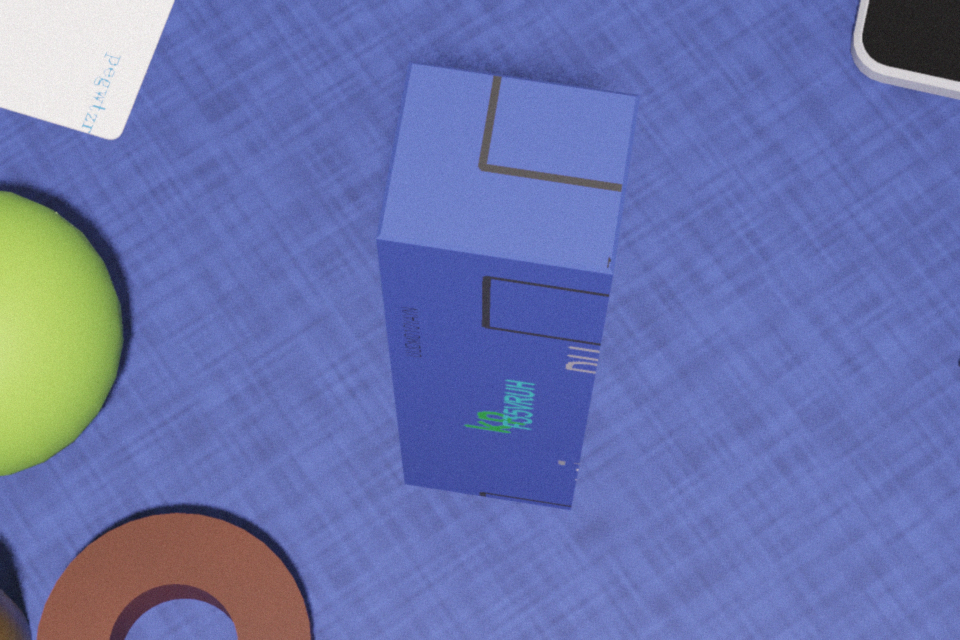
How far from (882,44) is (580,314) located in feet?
0.719

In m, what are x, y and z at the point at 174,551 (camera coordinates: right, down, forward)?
(-0.076, 0.058, 0.562)

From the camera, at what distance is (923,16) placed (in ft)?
2.037

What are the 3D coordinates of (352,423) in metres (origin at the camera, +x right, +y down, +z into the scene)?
(-0.034, 0.027, 0.592)

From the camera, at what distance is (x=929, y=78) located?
0.615 meters

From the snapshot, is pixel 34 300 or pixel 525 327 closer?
pixel 525 327

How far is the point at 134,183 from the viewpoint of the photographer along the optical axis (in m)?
0.613

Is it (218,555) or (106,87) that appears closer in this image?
(218,555)

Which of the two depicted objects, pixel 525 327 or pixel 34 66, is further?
pixel 34 66

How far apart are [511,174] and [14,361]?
170mm

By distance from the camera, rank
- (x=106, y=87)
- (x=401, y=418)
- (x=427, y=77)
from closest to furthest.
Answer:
(x=427, y=77) < (x=401, y=418) < (x=106, y=87)

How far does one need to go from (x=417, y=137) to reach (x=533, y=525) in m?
0.190

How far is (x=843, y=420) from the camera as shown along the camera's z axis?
59.3 centimetres

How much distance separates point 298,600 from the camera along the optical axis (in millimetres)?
558

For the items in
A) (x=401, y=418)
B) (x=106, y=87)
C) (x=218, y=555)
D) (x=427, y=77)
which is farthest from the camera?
(x=106, y=87)

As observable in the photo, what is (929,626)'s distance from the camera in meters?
0.576

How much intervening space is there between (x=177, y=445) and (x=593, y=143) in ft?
0.694

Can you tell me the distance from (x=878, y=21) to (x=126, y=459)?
237 millimetres

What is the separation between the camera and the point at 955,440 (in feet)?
1.940

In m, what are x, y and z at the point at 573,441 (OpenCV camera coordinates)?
(0.022, 0.028, 0.521)

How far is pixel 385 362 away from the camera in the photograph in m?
0.598

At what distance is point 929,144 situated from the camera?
618 millimetres

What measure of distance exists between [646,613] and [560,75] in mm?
152
